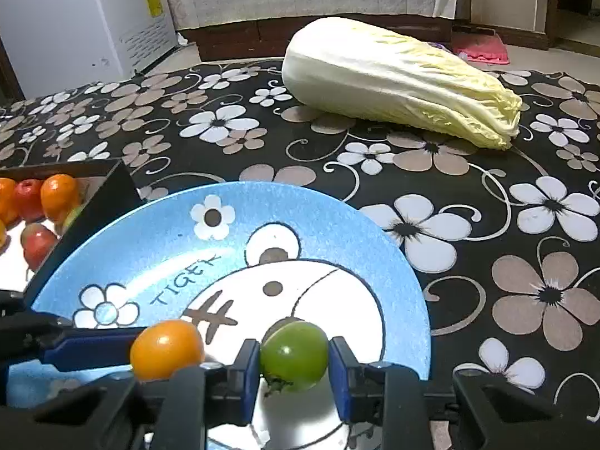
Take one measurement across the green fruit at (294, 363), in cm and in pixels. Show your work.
Actual size ≈ 2.5 cm
Edge pixels: (294, 322), (294, 391)
Size in the image = 391 - 322 = 69 px
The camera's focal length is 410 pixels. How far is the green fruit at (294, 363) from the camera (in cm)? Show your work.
Depth = focal length · actual size / size in the image = 410 · 2.5 / 69 = 14.9 cm
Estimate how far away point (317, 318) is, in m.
0.20
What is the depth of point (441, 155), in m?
0.30
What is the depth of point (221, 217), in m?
0.25
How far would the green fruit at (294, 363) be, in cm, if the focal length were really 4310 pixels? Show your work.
Depth = focal length · actual size / size in the image = 4310 · 2.5 / 69 = 156.2 cm
